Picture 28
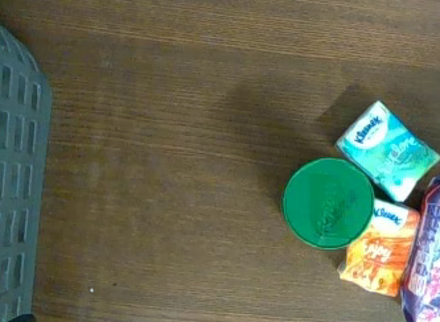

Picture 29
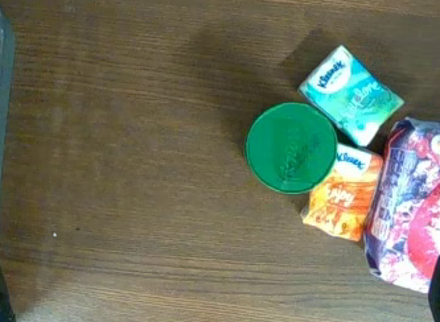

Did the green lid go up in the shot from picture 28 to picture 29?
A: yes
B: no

A

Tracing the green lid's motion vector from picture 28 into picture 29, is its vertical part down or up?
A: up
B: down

A

